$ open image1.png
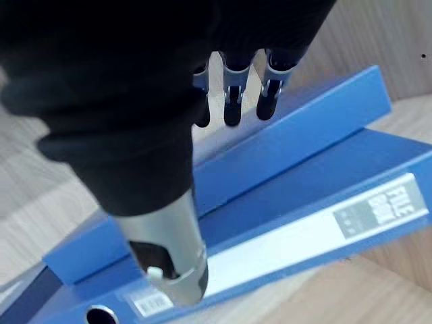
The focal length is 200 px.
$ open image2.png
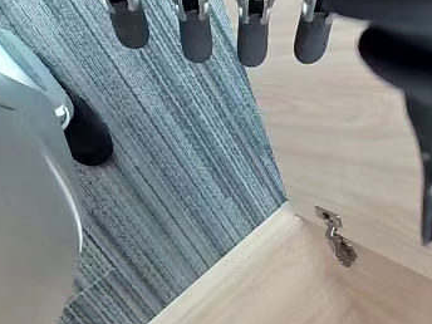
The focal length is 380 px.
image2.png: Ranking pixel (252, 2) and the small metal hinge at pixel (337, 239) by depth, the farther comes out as the small metal hinge at pixel (337, 239).
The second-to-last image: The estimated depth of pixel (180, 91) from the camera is 0.053 m.
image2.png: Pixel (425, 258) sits 0.443 m from the camera.
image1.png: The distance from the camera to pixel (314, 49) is 0.317 m.
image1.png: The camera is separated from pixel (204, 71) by 0.135 m.
